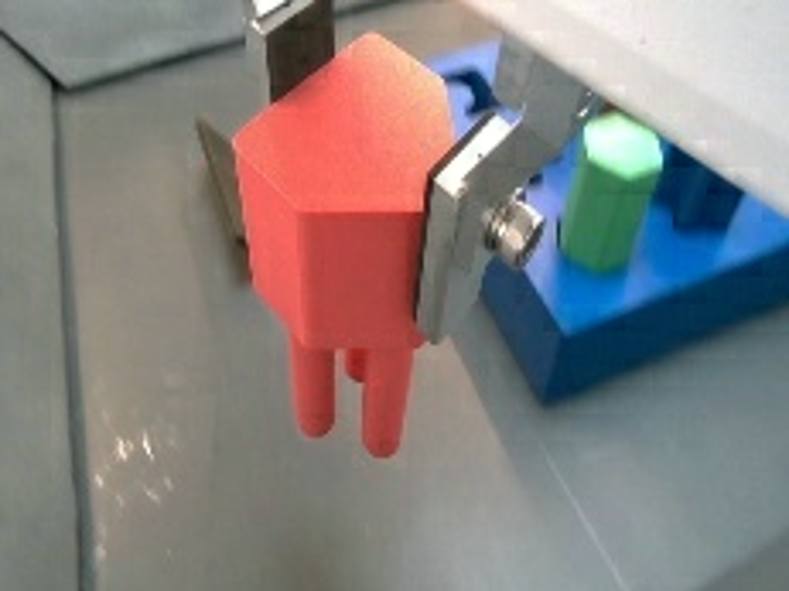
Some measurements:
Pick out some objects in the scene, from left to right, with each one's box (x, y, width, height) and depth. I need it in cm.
1. blue plastic base: [430, 44, 359, 359]; 27.9 cm
2. green hexagonal peg: [560, 113, 103, 160]; 26.5 cm

